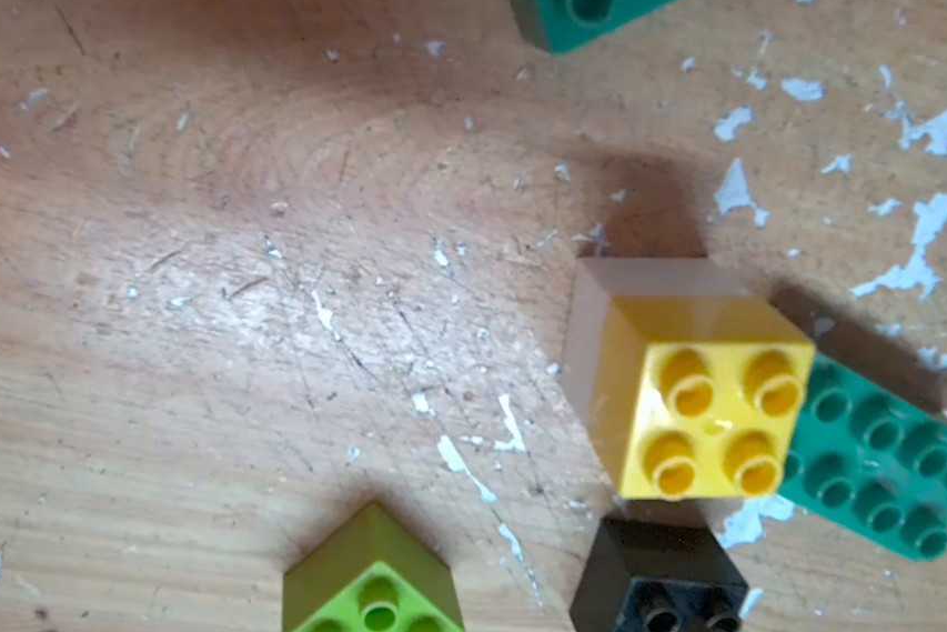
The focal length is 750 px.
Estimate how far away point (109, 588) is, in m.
0.187
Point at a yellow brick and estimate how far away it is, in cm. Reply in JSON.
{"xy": [695, 410], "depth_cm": 13.5}
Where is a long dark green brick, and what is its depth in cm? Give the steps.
Position in the image: (888, 460)
Endpoints: (847, 529), (918, 406)
Span in pixels = sqrt((918 - 847)^2 + (529 - 406)^2) = 142 px
Actual span: about 3.2 cm
Distance from the camera = focal length * actual span / span in pixels = 750 * 3.2 / 142 = 16.9 cm
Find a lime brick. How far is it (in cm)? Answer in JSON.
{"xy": [372, 619], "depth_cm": 17.0}
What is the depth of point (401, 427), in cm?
17.9
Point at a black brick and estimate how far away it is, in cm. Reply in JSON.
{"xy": [655, 604], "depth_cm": 17.7}
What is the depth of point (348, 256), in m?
0.163
